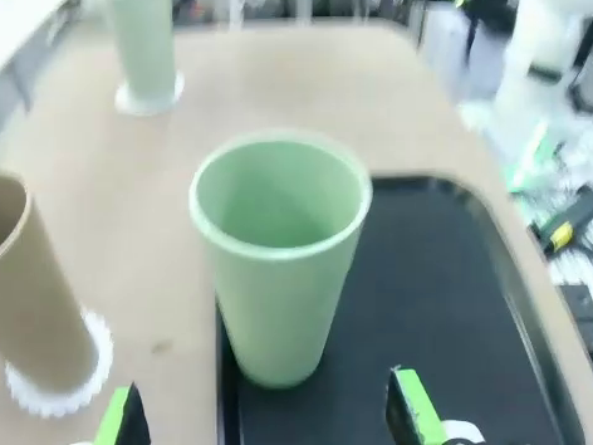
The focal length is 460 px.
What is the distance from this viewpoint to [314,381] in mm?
316

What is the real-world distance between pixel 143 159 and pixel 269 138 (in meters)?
0.288

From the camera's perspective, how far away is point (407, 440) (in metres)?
0.115

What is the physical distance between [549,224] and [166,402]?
0.545m

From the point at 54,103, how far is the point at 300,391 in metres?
0.529

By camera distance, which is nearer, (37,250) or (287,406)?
(37,250)

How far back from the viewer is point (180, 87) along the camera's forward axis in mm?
591

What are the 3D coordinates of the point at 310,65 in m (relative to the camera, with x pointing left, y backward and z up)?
(-0.022, -0.636, 0.227)

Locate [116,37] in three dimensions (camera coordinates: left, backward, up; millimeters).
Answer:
(209, -477, 220)

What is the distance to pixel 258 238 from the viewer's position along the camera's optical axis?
11.46 inches

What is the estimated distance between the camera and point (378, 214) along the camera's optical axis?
1.419 ft

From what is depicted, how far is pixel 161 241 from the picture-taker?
406mm

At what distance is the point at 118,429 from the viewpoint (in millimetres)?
103

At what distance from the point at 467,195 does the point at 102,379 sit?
1.240 feet

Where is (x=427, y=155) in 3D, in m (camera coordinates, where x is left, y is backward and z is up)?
(-0.149, -0.499, 0.076)

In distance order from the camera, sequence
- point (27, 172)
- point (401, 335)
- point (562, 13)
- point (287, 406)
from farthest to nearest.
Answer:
1. point (562, 13)
2. point (27, 172)
3. point (401, 335)
4. point (287, 406)

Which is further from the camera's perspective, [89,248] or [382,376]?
[89,248]

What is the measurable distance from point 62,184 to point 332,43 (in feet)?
1.518

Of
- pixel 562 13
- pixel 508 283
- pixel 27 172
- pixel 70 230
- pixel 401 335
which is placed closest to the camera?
pixel 401 335

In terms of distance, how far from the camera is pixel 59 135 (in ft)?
1.718

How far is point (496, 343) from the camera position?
33.8 centimetres

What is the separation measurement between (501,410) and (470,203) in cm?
21.5

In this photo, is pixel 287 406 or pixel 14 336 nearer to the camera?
pixel 14 336
